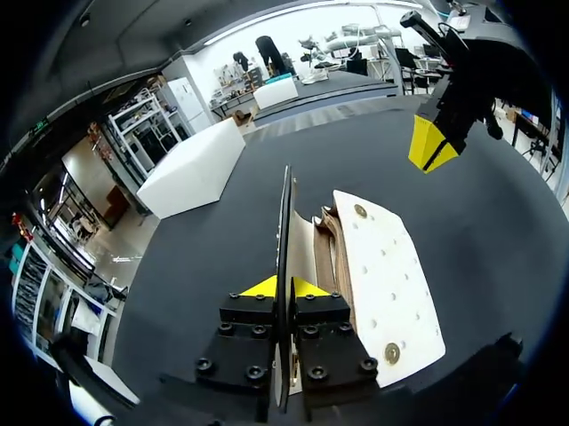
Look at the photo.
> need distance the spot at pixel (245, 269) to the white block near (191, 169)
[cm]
My estimate is 31.3 centimetres.
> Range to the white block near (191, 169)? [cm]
Somewhere near 45.7 centimetres.
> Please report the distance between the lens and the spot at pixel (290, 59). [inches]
Its depth is about 142.4 inches.
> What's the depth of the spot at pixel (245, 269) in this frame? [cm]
About 32.7 centimetres.
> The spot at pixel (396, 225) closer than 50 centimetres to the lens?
yes
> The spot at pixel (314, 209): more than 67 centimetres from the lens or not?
no
